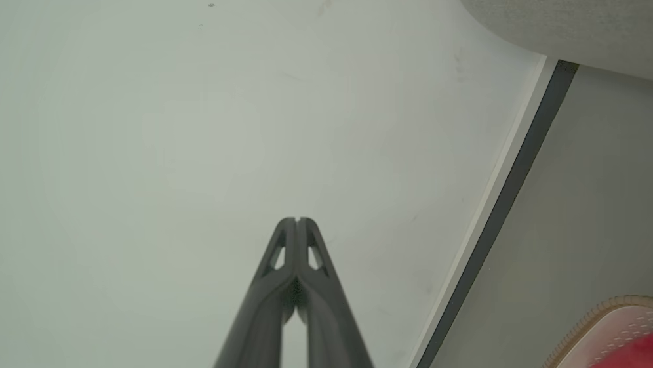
Which one's further back, the seat at (590, 4) or the point at (28, 211)?
=> The point at (28, 211)
Give me the depth of the basket at (604, 319).
=> 13.6 inches
Does the point at (514, 186) sit beyond the 20 inches mark from the camera? (yes/no)
=> Yes
How far away does the point at (301, 38) sit from the point where this was shot?
=> 19.3 inches
